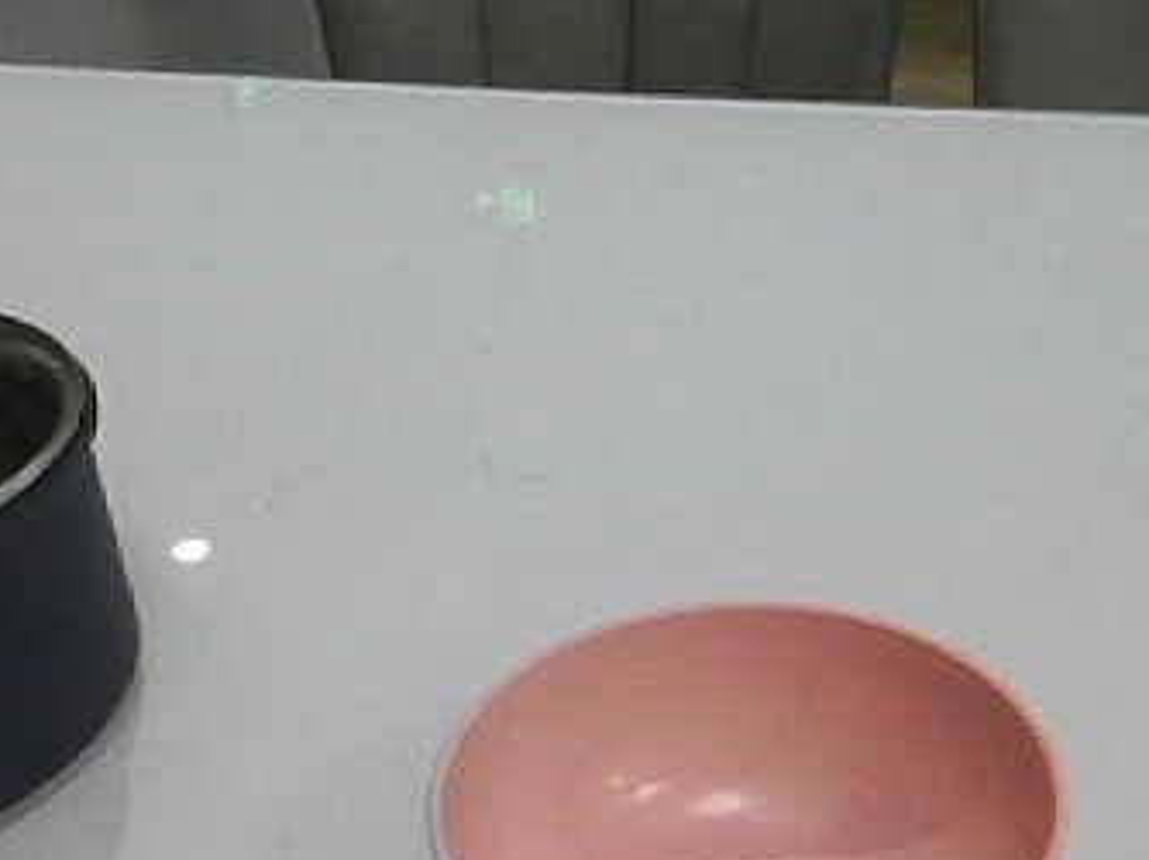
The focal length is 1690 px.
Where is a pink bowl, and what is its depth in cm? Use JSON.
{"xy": [706, 786], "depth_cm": 41.6}
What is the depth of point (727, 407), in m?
0.622
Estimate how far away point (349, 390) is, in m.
0.652
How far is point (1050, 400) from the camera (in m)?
0.608
